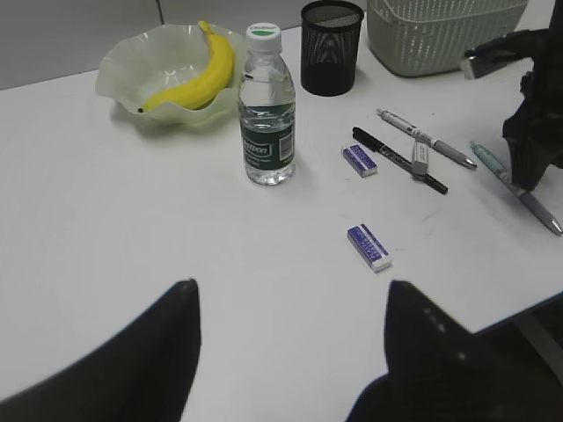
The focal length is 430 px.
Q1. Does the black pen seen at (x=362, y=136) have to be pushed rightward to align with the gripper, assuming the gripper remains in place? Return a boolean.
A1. false

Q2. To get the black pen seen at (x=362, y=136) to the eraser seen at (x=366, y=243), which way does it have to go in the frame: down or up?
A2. down

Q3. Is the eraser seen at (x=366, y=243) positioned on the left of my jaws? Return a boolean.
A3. false

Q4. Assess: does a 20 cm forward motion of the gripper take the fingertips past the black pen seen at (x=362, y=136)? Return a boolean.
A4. false

